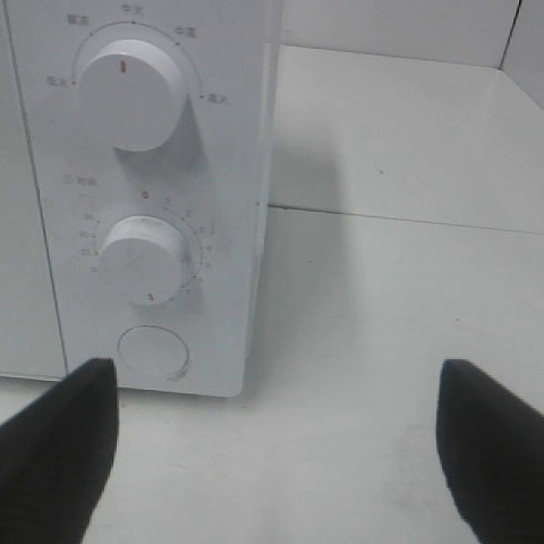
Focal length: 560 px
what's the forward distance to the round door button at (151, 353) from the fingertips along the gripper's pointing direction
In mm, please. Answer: 153 mm
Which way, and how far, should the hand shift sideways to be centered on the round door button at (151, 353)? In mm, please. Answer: left by 63 mm
